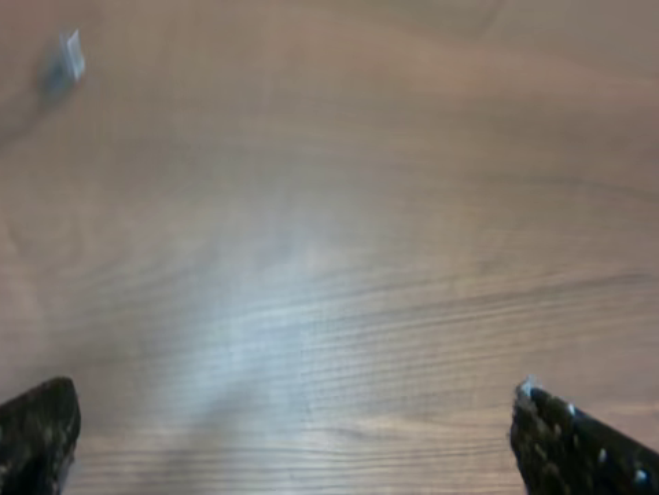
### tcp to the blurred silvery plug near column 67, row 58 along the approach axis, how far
About 310 millimeters

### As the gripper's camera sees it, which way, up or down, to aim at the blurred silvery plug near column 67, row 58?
Up

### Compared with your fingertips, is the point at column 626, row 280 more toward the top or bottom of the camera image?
Top

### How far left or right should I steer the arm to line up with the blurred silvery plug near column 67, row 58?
Left: 186 millimeters

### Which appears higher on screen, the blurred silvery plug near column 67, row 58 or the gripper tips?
The blurred silvery plug near column 67, row 58

